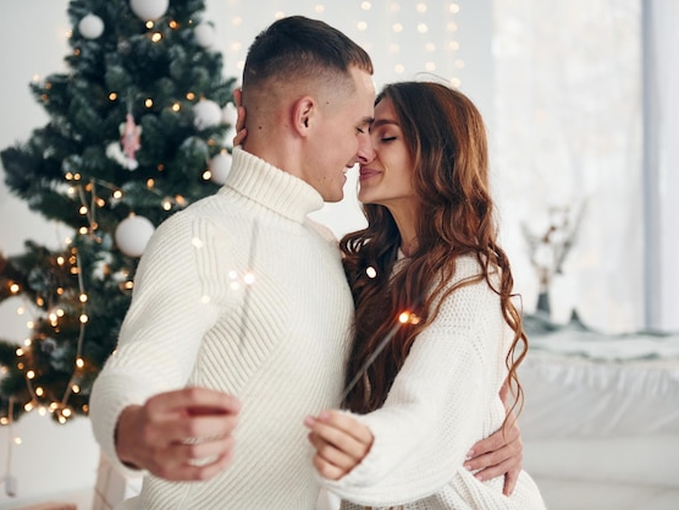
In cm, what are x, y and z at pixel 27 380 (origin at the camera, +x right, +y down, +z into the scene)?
(-85, 34, 247)

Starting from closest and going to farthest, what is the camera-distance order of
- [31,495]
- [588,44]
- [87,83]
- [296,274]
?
[296,274] < [87,83] < [31,495] < [588,44]

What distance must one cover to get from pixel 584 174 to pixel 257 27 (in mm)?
2542

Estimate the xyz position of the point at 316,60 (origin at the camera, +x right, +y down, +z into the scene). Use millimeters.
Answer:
(-32, -279, 1304)

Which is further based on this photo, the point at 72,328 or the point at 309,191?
the point at 72,328

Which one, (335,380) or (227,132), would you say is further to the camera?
(227,132)

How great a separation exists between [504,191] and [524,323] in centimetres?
195

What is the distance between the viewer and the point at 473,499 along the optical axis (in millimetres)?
1393

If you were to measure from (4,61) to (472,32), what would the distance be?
9.62ft

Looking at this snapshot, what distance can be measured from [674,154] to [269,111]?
15.5 ft

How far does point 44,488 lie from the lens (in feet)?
10.7

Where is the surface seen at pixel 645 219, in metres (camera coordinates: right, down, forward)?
(1.89, -0.22, 5.62)

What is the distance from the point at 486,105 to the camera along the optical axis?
5.36 metres

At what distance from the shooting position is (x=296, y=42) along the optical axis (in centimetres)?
131

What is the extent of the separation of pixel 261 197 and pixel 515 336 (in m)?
0.45

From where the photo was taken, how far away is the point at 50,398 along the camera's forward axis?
2476 mm

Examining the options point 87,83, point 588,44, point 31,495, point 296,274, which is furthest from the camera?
point 588,44

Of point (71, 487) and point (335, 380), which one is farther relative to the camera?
point (71, 487)

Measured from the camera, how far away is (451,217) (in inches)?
61.5

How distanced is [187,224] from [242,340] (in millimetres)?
159

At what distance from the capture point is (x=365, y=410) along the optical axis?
140cm

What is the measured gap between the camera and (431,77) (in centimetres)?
181

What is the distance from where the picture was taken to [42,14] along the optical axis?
127 inches
